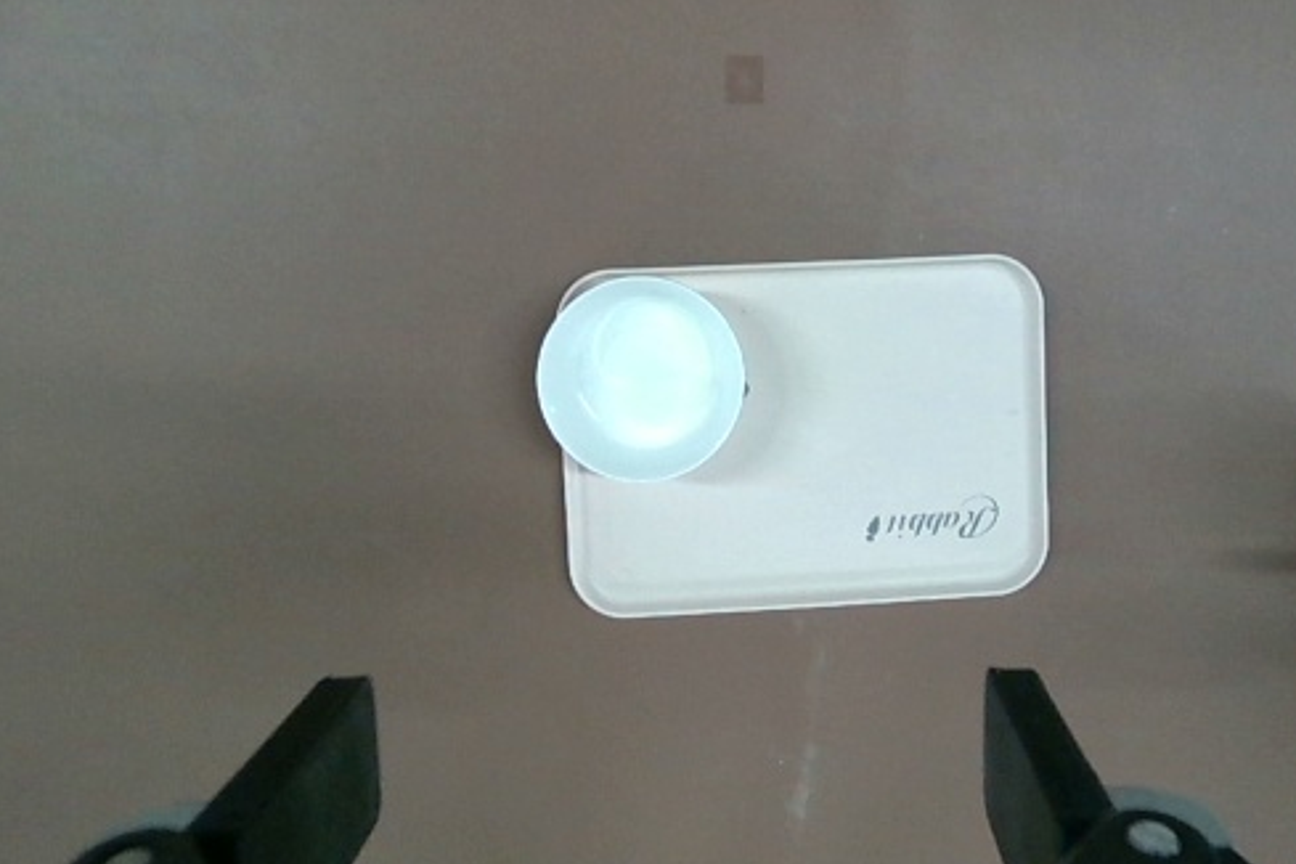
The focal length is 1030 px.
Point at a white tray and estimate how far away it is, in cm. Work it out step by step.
Location: (881, 475)
Edges: (798, 266), (812, 605)
Span in pixels = sqrt((812 - 798)**2 + (605 - 266)**2) = 339 px
Physical span ~ 21.8 cm
Distance from the camera = focal length * physical span / span in pixels = 1030 * 21.8 / 339 = 66.2 cm
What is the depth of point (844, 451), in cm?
65.5
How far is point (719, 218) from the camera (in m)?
0.644
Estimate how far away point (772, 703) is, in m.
0.664
